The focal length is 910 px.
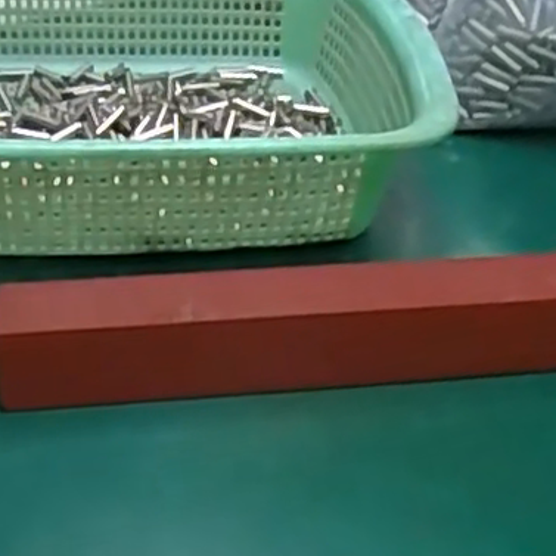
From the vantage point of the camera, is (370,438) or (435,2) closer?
(370,438)

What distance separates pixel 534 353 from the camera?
1.162ft

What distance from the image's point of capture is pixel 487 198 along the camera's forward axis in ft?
1.70

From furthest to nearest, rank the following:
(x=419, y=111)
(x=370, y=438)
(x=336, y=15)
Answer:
(x=336, y=15) → (x=419, y=111) → (x=370, y=438)

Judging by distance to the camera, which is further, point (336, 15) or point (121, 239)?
point (336, 15)

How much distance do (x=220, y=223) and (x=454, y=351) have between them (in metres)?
0.11

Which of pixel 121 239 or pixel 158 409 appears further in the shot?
pixel 121 239

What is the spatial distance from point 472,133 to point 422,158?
3.1 centimetres

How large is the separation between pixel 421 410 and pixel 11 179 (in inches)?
7.01

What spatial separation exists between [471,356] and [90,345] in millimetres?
141

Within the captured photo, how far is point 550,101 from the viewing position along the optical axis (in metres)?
0.48

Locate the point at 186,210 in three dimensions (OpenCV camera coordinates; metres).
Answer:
(-0.038, -0.028, 0.373)

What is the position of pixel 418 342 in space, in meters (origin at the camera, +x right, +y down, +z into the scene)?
(0.051, 0.023, 0.339)

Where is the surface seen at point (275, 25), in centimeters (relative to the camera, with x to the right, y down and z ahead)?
(-0.2, -15.0, 52.5)

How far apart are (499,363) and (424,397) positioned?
32 mm

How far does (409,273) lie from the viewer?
0.34m

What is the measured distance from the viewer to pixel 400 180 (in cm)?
51.6

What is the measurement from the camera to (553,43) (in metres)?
0.46

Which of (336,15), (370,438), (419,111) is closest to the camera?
(370,438)

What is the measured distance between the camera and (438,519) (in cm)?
31.3

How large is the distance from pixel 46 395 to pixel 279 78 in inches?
10.49

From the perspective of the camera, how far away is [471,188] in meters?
0.52

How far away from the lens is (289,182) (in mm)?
369
